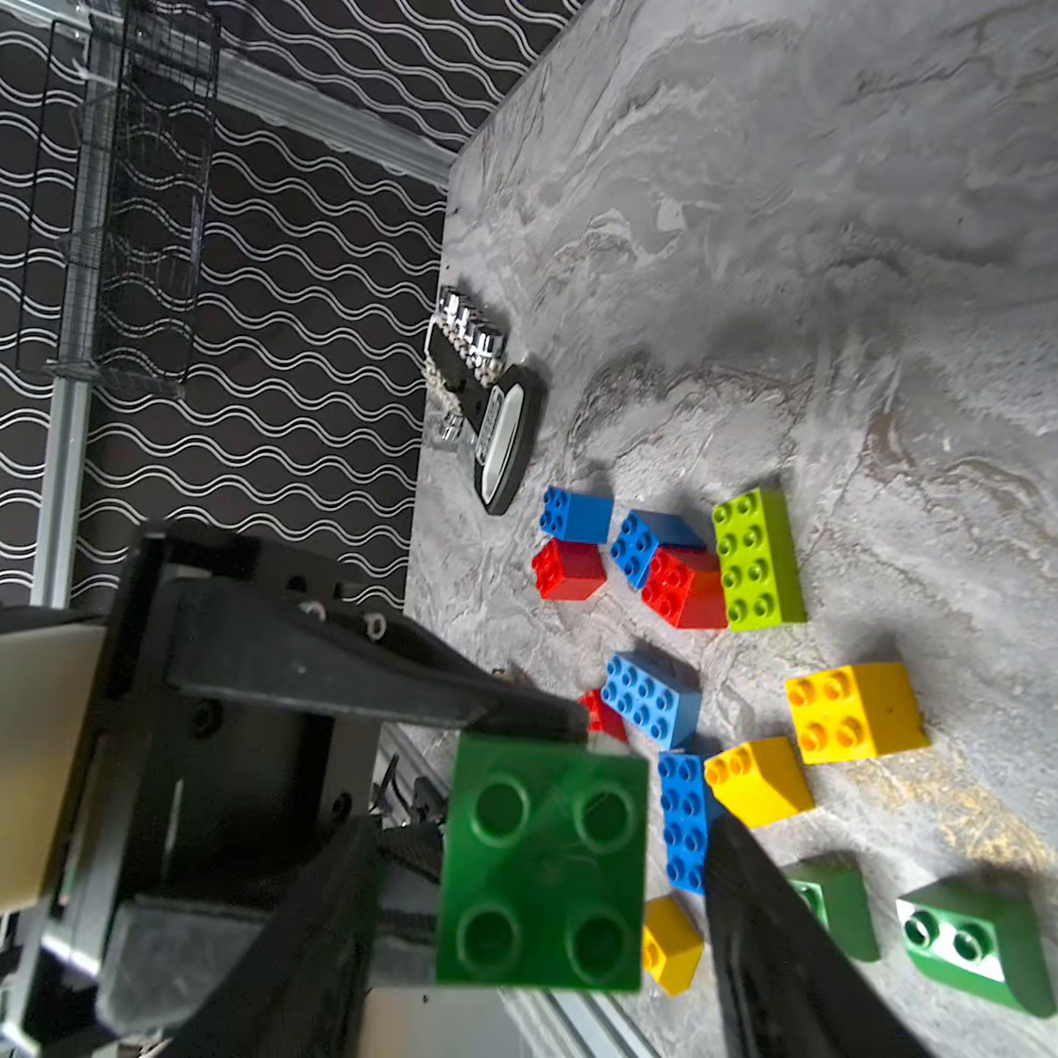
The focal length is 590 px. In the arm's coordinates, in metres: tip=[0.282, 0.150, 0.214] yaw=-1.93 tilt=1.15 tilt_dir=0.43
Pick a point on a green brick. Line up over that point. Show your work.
Green brick: pixel (543, 875)
Going straight down, the gripper lands at: (547, 856)
Gap right in the image ≈ 0.003 m
Gap up in the image ≈ -0.001 m
Image right, in the arm's axes = (cos(yaw), sin(yaw)) = (cos(-1.93), sin(-1.93)) = (-0.352, -0.936)
Image up, in the arm's axes = (-sin(yaw), cos(yaw)) = (0.936, -0.352)
Move = gap right * image right + gap up * image up = 0.003 * (-0.352, -0.936) + (-0.001) * (0.936, -0.352) = (-0.002, -0.002) m
Target = tip + move = (0.282, 0.150) + (-0.002, -0.002) = (0.280, 0.148) m
Distance to move = sqrt((-0.002)^2 + (-0.002)^2) = 0.003 m
Lined up before moving (within 0.02 m)? 0.003 < 0.02, so yes
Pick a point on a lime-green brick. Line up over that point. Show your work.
Lime-green brick: pixel (755, 534)
Going straight down, the gripper lands at: (547, 856)
Gap right in the image ≈ -0.100 m (measured parallel to the ground, though from here the point appears right of the landing spot)
Gap up in the image ≈ 0.088 m
Image right, in the arm's axes = (cos(yaw), sin(yaw)) = (cos(-1.93), sin(-1.93)) = (-0.352, -0.936)
Image up, in the arm's axes = (-sin(yaw), cos(yaw)) = (0.936, -0.352)
Move = gap right * image right + gap up * image up = -0.100 * (-0.352, -0.936) + 0.088 * (0.936, -0.352) = (0.118, 0.063) m
Target = tip + move = (0.282, 0.150) + (0.118, 0.063) = (0.400, 0.213) m
Distance to move = sqrt(0.118^2 + 0.063^2) = 0.134 m
Lined up before moving (within 0.02 m)? 0.134 >= 0.02, so no
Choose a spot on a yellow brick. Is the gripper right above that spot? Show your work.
Yellow brick: pixel (854, 707)
Going straight down, the gripper lands at: (547, 856)
Gap right in the image ≈ -0.049 m (measured parallel to the ground, though from here the point appears right of the landing spot)
Gap up in the image ≈ 0.015 m
Image right, in the arm's axes = (cos(yaw), sin(yaw)) = (cos(-1.93), sin(-1.93)) = (-0.352, -0.936)
Image up, in the arm's axes = (-sin(yaw), cos(yaw)) = (0.936, -0.352)
Move = gap right * image right + gap up * image up = -0.049 * (-0.352, -0.936) + 0.015 * (0.936, -0.352) = (0.031, 0.041) m
Target = tip + move = (0.282, 0.150) + (0.031, 0.041) = (0.313, 0.191) m
Distance to move = sqrt(0.031^2 + 0.041^2) = 0.051 m
Lined up (within 0.02 m)? 0.051 >= 0.02, so no
